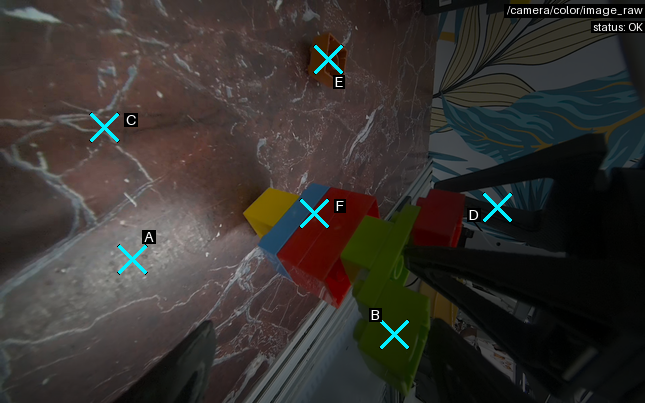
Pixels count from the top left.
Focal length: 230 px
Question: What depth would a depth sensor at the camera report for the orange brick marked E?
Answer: Around 0.209 metres

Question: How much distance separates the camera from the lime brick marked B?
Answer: Around 0.094 metres

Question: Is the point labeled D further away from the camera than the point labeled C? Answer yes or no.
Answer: Yes

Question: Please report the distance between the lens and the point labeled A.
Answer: Around 0.133 metres

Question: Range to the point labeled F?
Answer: Around 0.157 metres

